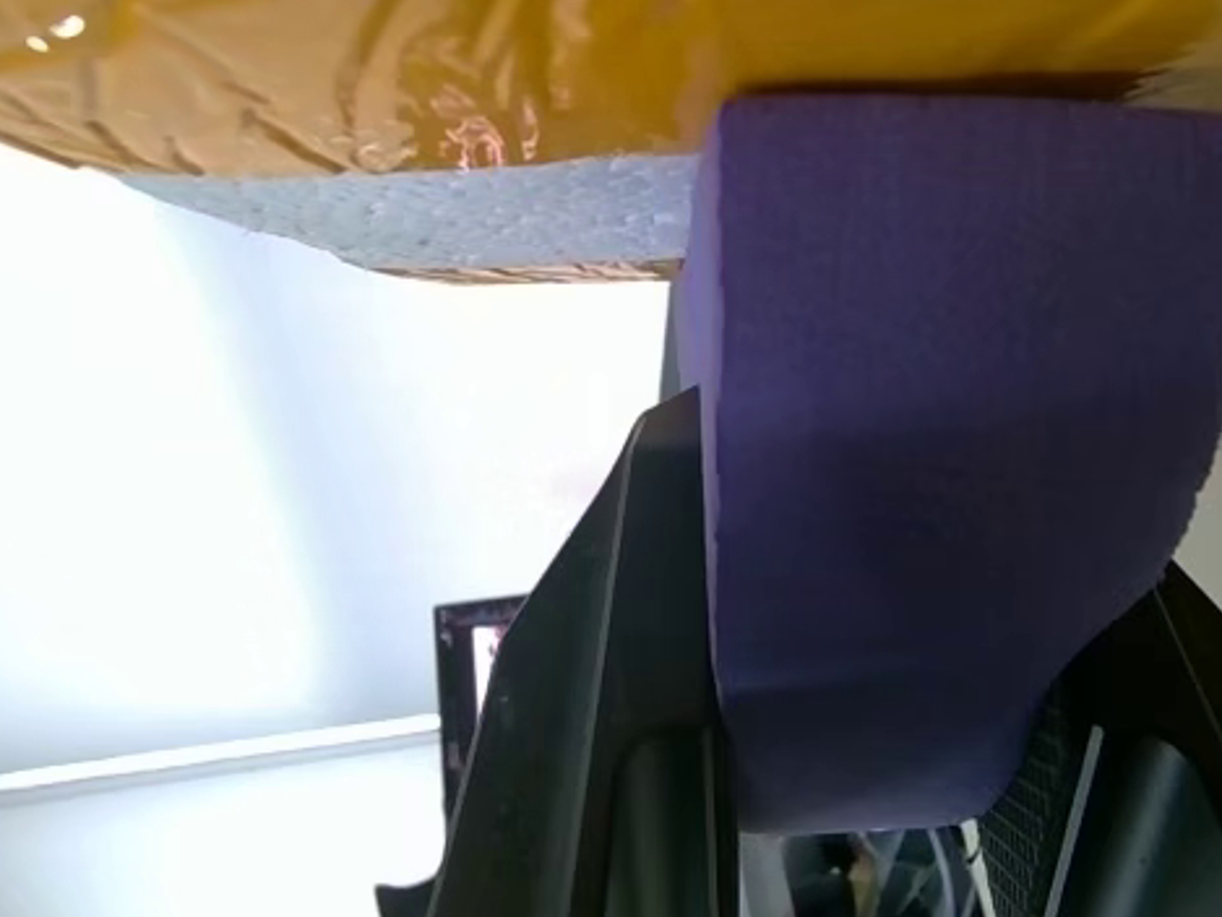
Tell me the width of the purple foam grip in the real world. Give it in cm. Round it.
Answer: 3
Let me know the depth of the purple foam grip. Give it in cm. Round it.
Answer: 6
